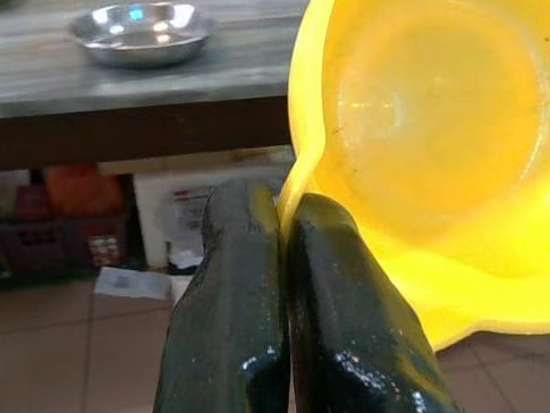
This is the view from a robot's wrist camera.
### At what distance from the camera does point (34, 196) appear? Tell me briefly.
Point (34, 196) sits about 1043 mm away.

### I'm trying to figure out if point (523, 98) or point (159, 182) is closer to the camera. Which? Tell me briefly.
Point (523, 98) is in front.

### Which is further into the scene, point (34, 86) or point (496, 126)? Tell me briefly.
I think point (34, 86).

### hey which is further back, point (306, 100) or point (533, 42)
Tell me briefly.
Point (533, 42) is the more distant one.

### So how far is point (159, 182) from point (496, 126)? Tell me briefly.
I'd say 938 mm.

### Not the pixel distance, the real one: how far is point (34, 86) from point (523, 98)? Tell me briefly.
It comes to 417 mm.

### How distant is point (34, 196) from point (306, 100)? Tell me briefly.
About 1117 mm.

